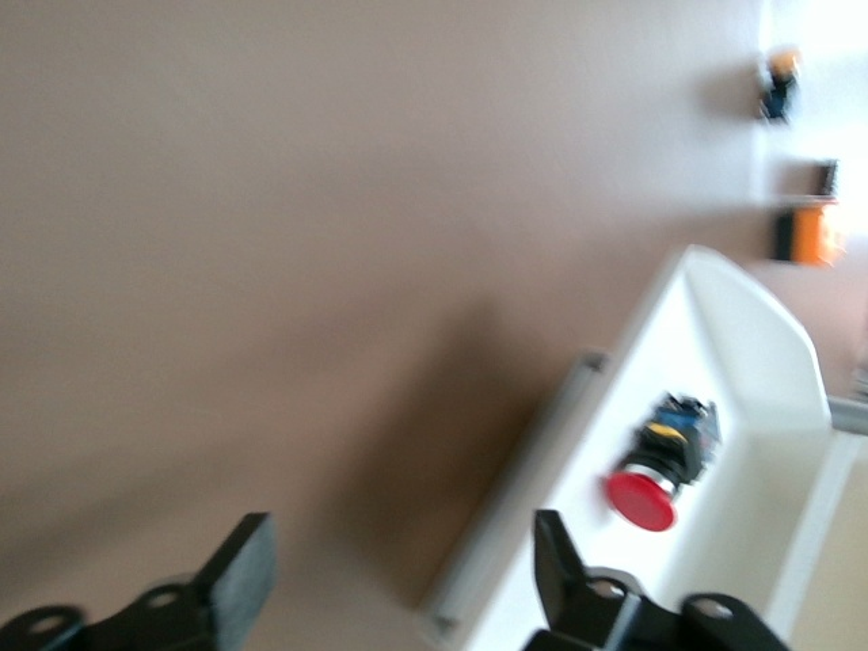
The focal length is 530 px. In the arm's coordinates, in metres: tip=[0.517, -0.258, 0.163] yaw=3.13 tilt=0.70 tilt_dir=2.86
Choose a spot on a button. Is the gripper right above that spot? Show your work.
Button: at (665, 464)
Where the gripper would land: (225, 385)
Gap right in the picture ≈ 0.178 m
Gap up in the picture ≈ -0.045 m
Picture right, in the arm's axes = (cos(yaw), sin(yaw)) = (cos(3.13), sin(3.13)) = (-1.000, 0.012)
Picture up, in the arm's axes = (-sin(yaw), cos(yaw)) = (-0.012, -1.000)
Move = gap right × picture right + gap up × picture up = 0.178 × (-1.000, 0.012) + (-0.045) × (-0.012, -1.000) = (-0.177, 0.047) m
Goal = tip + move = (0.517, -0.258) + (-0.177, 0.047) = (0.340, -0.211) m
Length of the move = √((-0.177)² + 0.047²) = 0.183 m
Lined up (within 0.02 m)? 0.183 ≥ 0.02, so no
